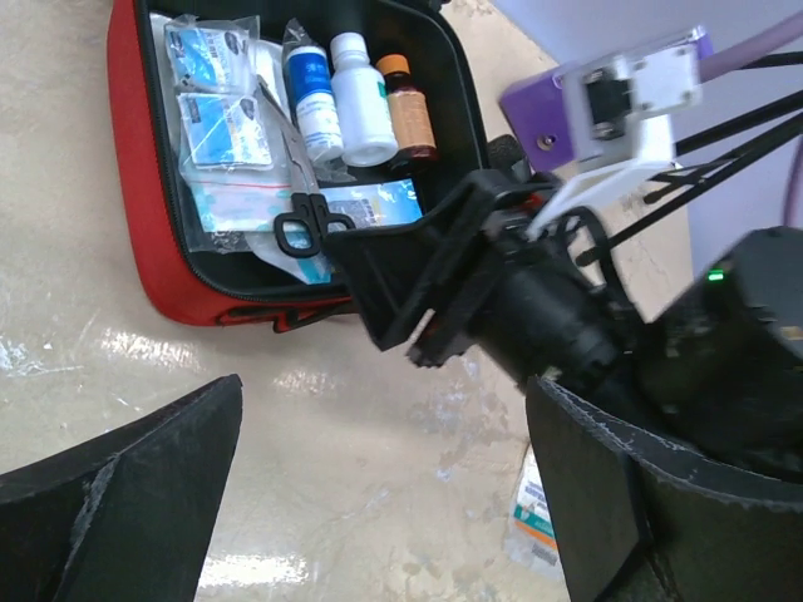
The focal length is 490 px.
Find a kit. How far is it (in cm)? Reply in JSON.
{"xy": [180, 279], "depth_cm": 25.3}
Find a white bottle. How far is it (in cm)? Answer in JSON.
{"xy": [358, 84], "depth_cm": 37.9}
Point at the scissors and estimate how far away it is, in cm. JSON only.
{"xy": [310, 212], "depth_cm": 33.2}
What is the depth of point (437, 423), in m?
0.428
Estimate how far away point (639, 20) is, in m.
0.649
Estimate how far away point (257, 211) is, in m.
0.315
